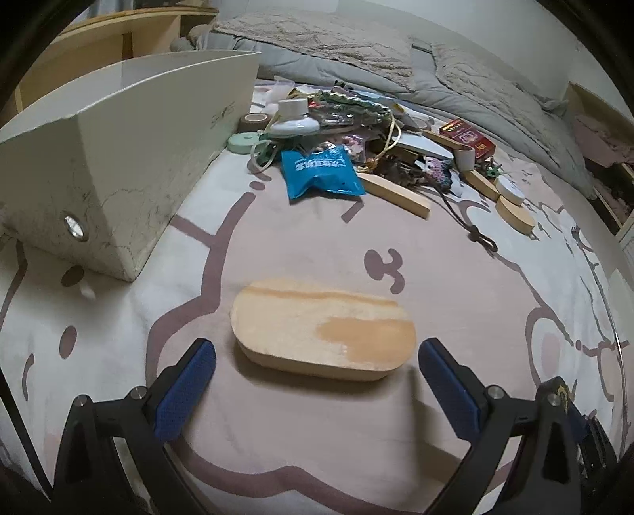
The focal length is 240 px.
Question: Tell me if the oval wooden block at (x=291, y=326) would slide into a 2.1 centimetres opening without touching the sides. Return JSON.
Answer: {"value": false}

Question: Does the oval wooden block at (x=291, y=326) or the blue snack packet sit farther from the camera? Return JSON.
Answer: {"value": "blue snack packet"}

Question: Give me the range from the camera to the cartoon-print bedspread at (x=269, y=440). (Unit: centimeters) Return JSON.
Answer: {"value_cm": 8.7}

